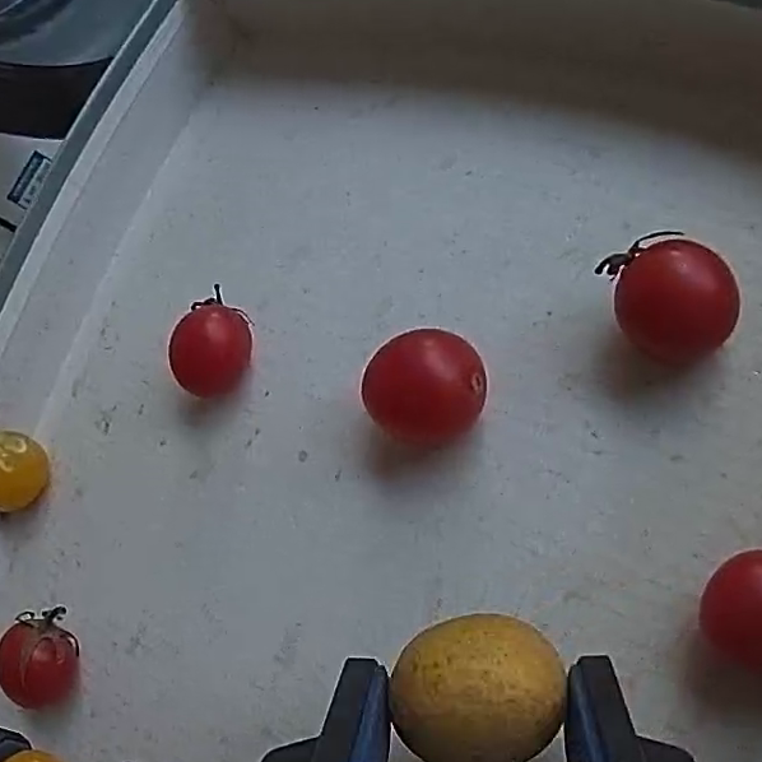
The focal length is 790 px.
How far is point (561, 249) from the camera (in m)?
0.158
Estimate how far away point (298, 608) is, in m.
0.161
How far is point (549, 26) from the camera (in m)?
0.156
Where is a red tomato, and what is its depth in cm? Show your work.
Location: (424, 384)
Edge pixels: (365, 407), (483, 368)
Size in pixels = √((483 - 365)² + (407 - 368)²) = 124 px
Physical size ≈ 2.3 cm
Depth = focal length × physical size / size in pixels = 790 × 2.3 / 124 = 14.7 cm
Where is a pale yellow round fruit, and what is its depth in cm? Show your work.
Location: (474, 683)
Edge pixels: (390, 693), (563, 693)
Size in pixels = 563 - 390 = 173 px
Physical size ≈ 2.6 cm
Depth = focal length × physical size / size in pixels = 790 × 2.6 / 173 = 11.9 cm
